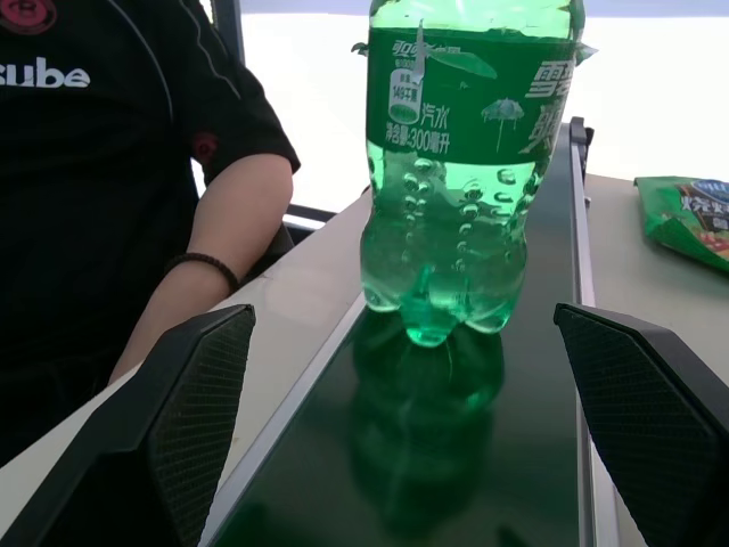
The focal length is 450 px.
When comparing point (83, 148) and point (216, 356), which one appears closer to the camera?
point (216, 356)

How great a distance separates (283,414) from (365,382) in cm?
3.0

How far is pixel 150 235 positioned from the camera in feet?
1.58

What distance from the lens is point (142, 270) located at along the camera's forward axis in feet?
1.54

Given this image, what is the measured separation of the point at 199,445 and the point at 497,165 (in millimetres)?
111

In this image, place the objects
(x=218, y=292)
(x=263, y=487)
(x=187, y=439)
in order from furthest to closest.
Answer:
(x=218, y=292)
(x=263, y=487)
(x=187, y=439)

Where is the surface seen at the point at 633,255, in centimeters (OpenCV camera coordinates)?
(22.1, -1.6, 36.6)

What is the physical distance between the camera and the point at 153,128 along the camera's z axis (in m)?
0.48

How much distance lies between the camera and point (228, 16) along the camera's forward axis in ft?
3.19

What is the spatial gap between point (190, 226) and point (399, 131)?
17.80 inches

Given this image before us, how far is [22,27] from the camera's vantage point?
1.319ft

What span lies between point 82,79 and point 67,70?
0.01 meters

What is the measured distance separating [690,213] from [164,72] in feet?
1.79

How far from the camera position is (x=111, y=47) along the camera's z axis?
1.469 feet

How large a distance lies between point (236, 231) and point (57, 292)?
17.2 cm

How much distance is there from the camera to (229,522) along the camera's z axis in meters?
0.11

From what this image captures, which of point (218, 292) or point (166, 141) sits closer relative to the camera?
point (218, 292)

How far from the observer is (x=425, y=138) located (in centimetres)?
13.5

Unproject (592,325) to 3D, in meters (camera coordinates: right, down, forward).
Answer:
(0.045, 0.010, 0.088)

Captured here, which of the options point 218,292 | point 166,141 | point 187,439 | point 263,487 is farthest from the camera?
point 166,141

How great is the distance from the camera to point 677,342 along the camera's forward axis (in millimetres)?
72

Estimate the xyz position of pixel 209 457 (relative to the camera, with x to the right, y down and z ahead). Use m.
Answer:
(-0.026, 0.030, 0.074)

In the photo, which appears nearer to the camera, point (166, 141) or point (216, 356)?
point (216, 356)
